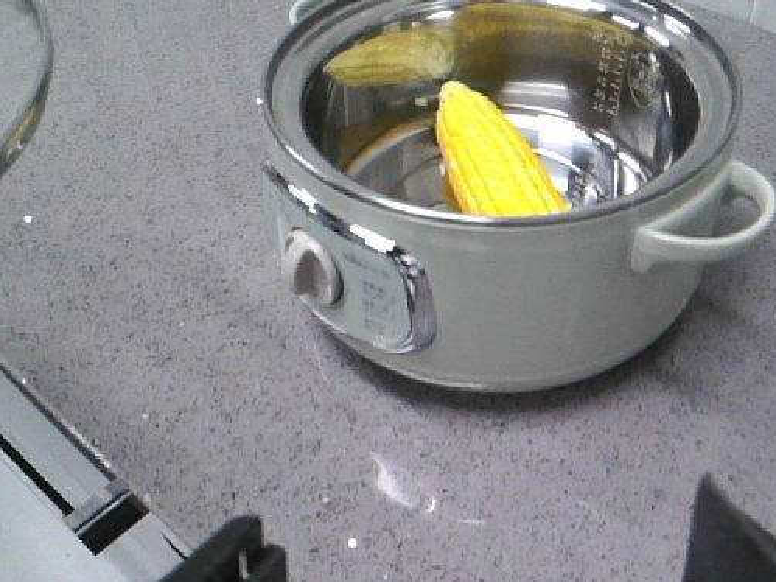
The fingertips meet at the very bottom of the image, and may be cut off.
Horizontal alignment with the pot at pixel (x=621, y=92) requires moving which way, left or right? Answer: right
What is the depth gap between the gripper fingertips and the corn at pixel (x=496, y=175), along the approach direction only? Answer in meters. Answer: 0.311
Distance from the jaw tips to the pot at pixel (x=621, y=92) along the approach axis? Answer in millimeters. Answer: 385
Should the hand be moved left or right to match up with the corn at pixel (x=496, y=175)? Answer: right
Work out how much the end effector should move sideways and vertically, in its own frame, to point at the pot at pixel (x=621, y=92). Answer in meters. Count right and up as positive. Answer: 0.086, 0.057
